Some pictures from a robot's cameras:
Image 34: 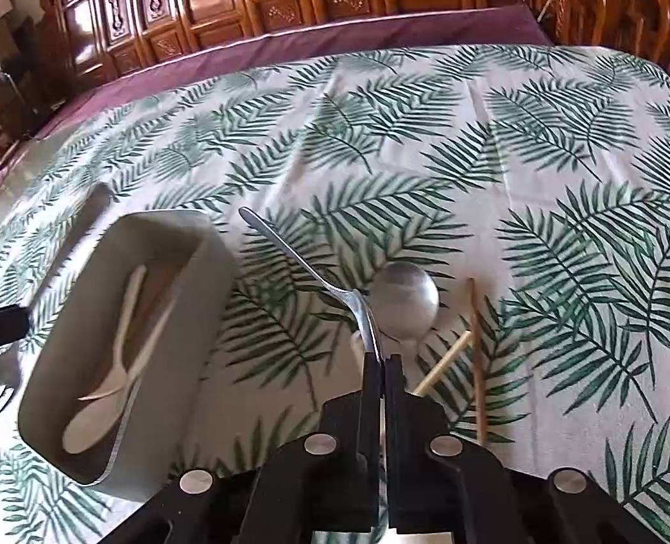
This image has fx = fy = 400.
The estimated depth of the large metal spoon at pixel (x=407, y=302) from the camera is 24.1 cm.
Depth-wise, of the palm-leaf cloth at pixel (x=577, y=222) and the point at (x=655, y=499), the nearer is the point at (x=655, y=499).
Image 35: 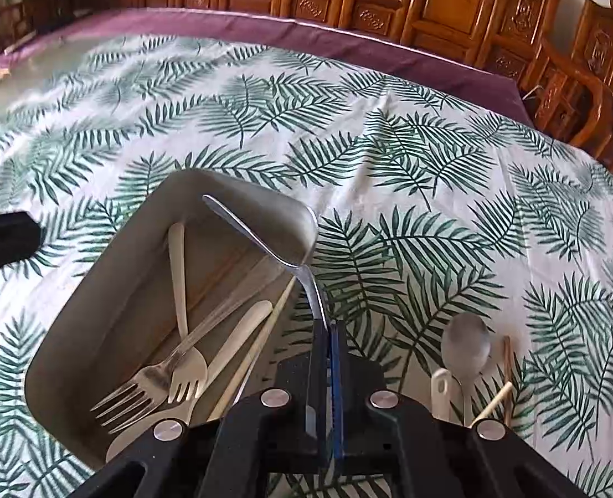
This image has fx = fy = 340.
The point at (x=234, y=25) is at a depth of 90.7 cm.
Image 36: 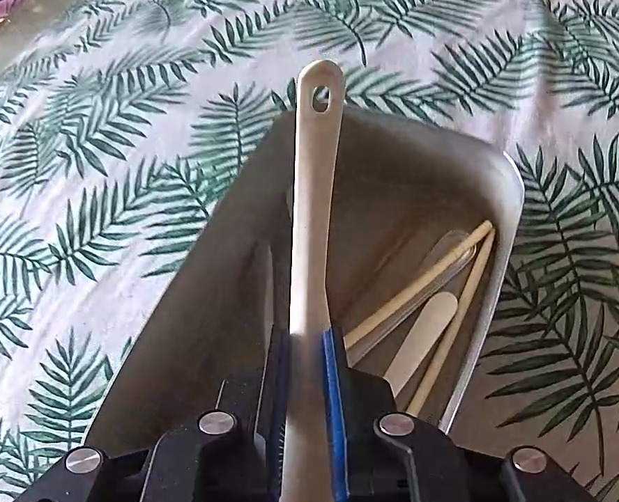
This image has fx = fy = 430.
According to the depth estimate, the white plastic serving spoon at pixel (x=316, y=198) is 13.6 cm from the camera.
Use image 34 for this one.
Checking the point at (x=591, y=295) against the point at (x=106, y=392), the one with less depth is the point at (x=591, y=295).
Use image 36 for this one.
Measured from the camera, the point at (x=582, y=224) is 20.3 cm away.
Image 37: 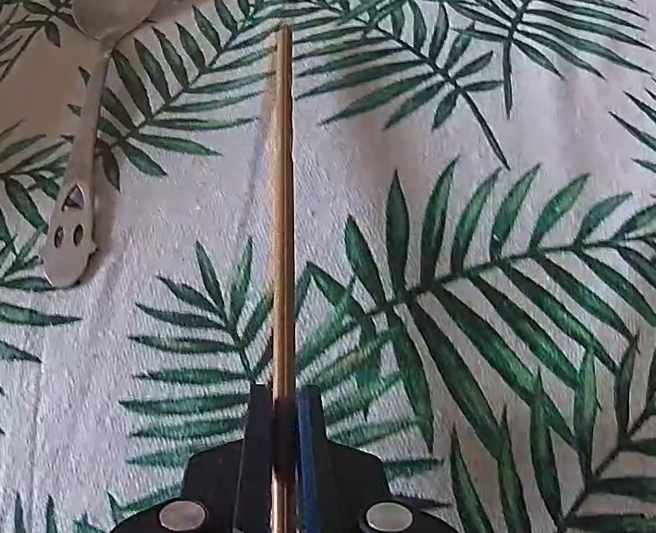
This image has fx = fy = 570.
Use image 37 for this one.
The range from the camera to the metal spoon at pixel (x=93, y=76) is 19.5 cm.
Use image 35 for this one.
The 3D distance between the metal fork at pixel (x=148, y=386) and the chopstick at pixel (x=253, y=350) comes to 7.6 cm.
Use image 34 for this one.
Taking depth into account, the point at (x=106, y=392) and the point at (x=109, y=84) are 152.6 cm apart.
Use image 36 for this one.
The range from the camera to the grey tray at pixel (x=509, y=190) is 16.9 cm.
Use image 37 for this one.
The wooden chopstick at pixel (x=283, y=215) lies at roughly 15.2 cm from the camera.
